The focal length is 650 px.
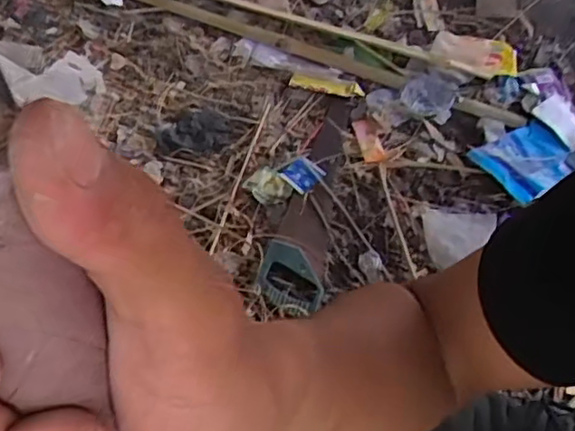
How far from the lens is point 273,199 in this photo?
104.3cm

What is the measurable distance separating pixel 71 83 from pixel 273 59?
371 mm

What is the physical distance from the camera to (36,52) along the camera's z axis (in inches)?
47.99

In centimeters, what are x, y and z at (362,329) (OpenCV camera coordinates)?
(3.5, 5.4, 30.8)

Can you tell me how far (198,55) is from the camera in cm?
121.4

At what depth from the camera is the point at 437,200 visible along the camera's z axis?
104.7cm

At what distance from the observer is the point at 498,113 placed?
113.5 cm

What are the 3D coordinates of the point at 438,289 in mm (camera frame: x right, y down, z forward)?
(90, 44, 392)

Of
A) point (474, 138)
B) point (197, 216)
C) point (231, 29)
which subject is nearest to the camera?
point (197, 216)

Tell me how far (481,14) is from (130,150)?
71.8cm

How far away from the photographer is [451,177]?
1069 millimetres

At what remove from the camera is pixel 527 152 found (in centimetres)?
108.4

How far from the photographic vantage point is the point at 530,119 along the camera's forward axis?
3.675ft

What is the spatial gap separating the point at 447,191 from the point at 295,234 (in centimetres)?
26.1

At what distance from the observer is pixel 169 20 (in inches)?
49.77

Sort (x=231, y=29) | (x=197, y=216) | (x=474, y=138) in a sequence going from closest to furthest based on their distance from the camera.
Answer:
(x=197, y=216), (x=474, y=138), (x=231, y=29)

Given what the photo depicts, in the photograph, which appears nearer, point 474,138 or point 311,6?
point 474,138

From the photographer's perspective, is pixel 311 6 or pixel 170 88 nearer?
pixel 170 88

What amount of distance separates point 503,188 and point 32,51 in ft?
2.905

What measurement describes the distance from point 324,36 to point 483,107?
1.063 feet

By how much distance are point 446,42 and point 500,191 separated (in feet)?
1.106

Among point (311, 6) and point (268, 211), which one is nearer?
point (268, 211)

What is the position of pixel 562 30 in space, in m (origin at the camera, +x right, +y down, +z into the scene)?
(0.520, -0.350, 1.243)
